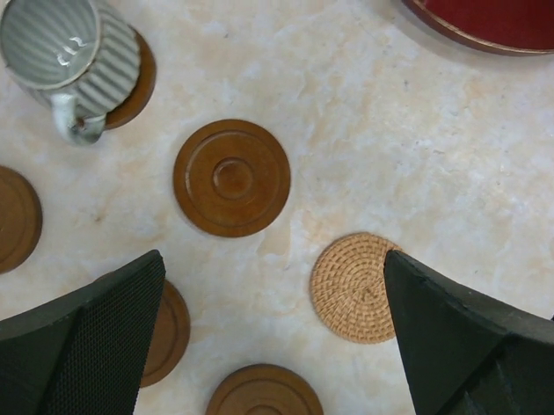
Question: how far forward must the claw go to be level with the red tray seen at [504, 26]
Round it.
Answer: Approximately 11 inches

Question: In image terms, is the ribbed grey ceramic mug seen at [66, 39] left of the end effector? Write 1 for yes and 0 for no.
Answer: 1

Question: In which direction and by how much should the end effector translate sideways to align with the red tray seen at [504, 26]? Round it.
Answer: Right 8 inches

